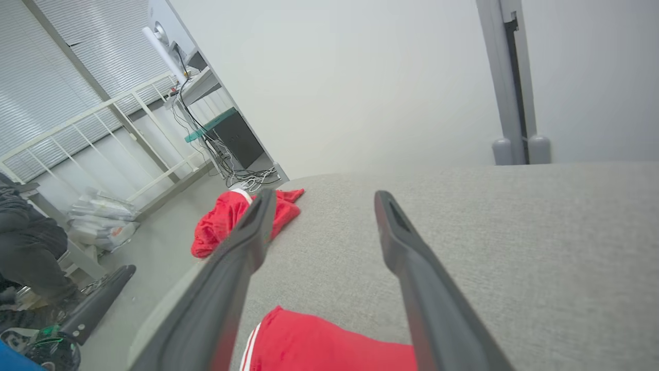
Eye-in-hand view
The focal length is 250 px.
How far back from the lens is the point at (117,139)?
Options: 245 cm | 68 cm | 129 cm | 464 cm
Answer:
245 cm
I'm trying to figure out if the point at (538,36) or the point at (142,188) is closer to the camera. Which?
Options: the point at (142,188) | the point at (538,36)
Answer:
the point at (538,36)
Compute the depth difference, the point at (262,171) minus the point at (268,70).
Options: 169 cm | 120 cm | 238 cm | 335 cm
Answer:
120 cm
